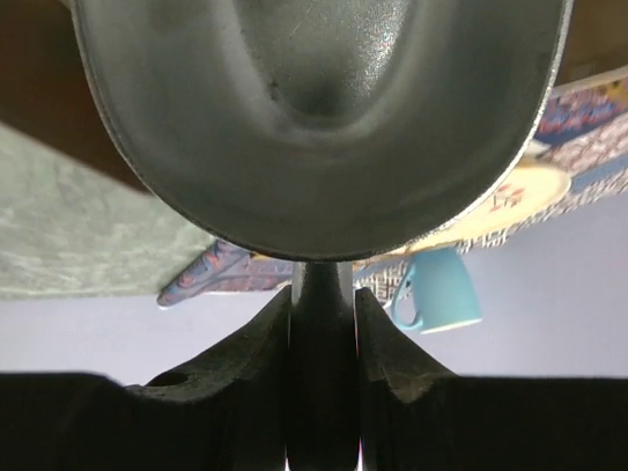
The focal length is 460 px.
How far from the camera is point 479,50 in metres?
0.103

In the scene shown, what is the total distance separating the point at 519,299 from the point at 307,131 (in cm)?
55.3

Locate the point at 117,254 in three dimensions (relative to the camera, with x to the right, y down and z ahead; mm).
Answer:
(-167, 16, 397)

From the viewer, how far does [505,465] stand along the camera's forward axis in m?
0.029

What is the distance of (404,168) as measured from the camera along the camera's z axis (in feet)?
0.384

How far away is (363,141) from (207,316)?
1.826ft

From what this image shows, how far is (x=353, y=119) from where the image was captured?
0.125m

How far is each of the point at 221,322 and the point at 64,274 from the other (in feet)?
0.849

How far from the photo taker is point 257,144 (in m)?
0.123

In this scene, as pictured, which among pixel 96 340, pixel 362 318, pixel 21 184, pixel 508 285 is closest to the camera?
pixel 362 318

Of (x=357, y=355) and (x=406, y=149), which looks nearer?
(x=357, y=355)

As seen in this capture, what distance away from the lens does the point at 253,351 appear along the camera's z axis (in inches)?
3.58

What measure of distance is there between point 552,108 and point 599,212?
0.318 m

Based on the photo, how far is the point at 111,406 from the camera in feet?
0.112

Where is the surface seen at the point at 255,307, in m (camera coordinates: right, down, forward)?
(-0.088, 0.108, 0.690)

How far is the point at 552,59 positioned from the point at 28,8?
14.2cm

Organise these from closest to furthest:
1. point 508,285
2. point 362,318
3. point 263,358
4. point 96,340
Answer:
point 263,358 < point 362,318 < point 96,340 < point 508,285

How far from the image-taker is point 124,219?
1.075ft

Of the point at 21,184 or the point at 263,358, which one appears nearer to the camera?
the point at 263,358

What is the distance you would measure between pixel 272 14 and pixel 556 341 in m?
0.566

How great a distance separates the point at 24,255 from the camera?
36.2 cm

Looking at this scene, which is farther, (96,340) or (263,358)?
(96,340)

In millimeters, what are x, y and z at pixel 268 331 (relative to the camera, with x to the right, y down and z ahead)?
(-10, 22, 103)
